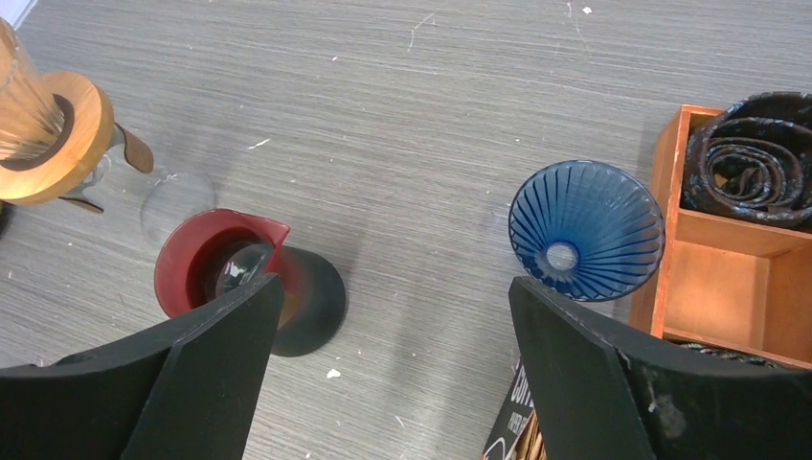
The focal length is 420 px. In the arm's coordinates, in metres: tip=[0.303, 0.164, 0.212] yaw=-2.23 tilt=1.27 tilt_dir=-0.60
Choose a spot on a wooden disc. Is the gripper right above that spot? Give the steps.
Wooden disc: pixel (32, 186)
Going straight down, the gripper lands at: (439, 350)
Error right in the picture ≈ -0.246 m
Error up in the picture ≈ 0.090 m
Picture right, in the arm's axes = (cos(yaw), sin(yaw)) = (cos(-2.23), sin(-2.23)) = (-0.612, -0.790)
Picture up, in the arm's axes = (-sin(yaw), cos(yaw)) = (0.790, -0.612)
Move = error right * picture right + error up * picture up = -0.246 * (-0.612, -0.790) + 0.090 * (0.790, -0.612) = (0.222, 0.139) m
New position = tip + move = (0.303, 0.164) + (0.222, 0.139) = (0.525, 0.303) m
Distance to move = sqrt(0.222^2 + 0.139^2) = 0.262 m
Lined up (within 0.02 m)? 0.262 >= 0.02, so no
